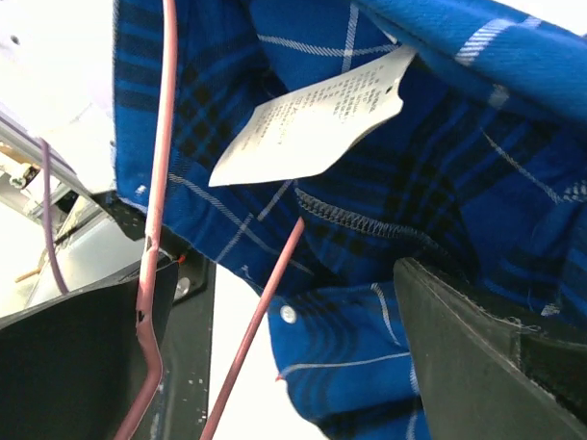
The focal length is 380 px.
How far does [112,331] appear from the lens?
9.5 centimetres

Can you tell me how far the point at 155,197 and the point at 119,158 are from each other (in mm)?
53

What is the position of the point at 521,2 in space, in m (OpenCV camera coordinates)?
(0.256, -0.244, 0.418)

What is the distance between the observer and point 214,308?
42.1cm

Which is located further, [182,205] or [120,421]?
[182,205]

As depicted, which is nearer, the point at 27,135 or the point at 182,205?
the point at 182,205

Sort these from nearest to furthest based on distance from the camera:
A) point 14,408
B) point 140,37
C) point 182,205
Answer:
point 14,408, point 140,37, point 182,205

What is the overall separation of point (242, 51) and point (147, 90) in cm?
4.4

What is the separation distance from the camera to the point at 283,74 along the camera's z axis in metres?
0.158

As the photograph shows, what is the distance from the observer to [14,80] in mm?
328

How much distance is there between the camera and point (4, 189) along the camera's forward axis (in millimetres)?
2799

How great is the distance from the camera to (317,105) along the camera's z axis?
143 mm

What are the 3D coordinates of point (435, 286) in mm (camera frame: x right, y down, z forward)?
(41, 19, 110)

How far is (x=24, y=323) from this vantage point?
7.8 centimetres

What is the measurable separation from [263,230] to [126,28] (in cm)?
10.9

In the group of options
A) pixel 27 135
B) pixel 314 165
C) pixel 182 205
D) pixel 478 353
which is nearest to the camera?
pixel 478 353

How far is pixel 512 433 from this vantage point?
0.245 feet

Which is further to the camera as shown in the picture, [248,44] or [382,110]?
[248,44]

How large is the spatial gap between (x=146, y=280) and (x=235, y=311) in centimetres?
29.2

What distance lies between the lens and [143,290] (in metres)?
0.114

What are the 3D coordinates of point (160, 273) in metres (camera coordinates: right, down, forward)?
(-0.046, 0.019, 0.129)

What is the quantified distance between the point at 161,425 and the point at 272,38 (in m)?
0.360

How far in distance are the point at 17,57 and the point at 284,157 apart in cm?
32.5
